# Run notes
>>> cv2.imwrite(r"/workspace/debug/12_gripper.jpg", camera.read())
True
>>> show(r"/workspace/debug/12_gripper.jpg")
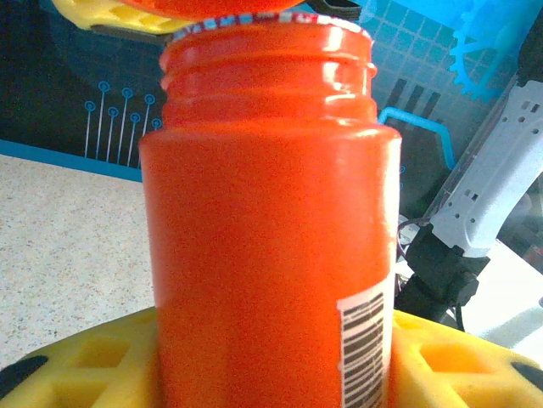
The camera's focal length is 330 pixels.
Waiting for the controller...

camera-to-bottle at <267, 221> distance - 0.049 m.
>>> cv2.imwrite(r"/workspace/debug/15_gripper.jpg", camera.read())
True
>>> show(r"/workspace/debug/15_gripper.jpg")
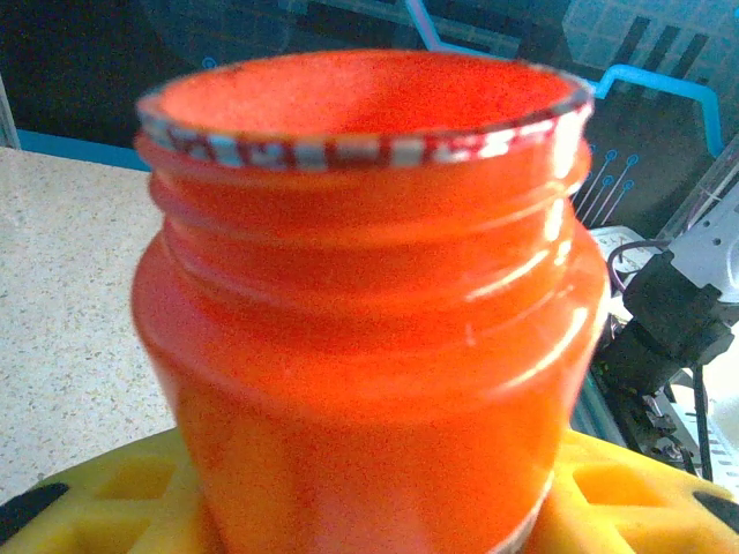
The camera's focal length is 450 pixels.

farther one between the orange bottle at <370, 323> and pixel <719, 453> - Pixel <719, 453>.
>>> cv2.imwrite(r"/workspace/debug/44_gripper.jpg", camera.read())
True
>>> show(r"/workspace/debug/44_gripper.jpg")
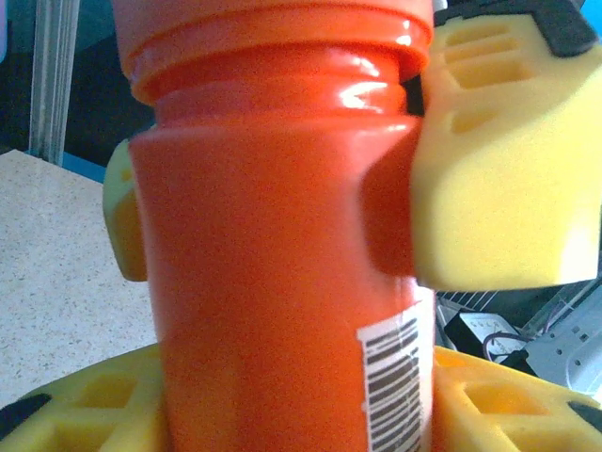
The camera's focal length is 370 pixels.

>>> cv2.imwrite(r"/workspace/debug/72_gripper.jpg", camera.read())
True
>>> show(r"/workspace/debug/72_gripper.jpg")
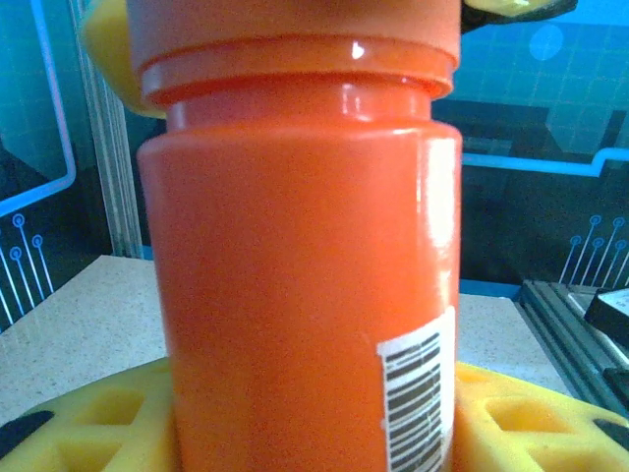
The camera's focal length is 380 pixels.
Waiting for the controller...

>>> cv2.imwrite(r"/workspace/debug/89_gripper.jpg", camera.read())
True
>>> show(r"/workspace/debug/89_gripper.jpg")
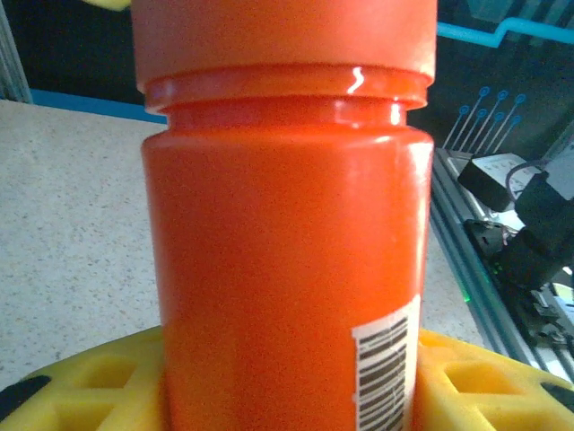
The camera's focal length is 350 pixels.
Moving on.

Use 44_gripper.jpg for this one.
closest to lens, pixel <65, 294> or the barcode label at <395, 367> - The barcode label at <395, 367>.
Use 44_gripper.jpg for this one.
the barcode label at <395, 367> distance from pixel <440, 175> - 0.028 m.
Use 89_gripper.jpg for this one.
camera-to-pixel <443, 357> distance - 0.068 m.
